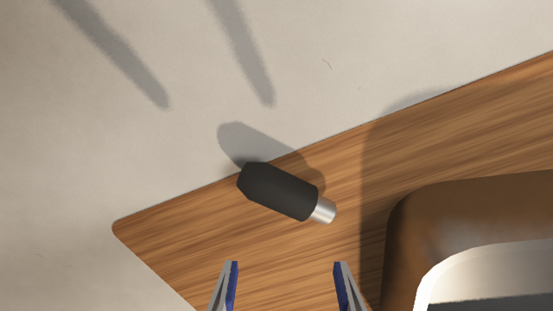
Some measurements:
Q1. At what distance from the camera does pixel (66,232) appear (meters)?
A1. 0.155m

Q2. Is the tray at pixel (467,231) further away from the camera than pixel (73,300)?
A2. No

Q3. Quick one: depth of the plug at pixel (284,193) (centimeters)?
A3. 12.0cm

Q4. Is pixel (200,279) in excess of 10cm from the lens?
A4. Yes

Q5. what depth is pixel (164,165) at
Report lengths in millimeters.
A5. 132mm

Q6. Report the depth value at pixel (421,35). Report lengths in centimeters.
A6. 10.4cm

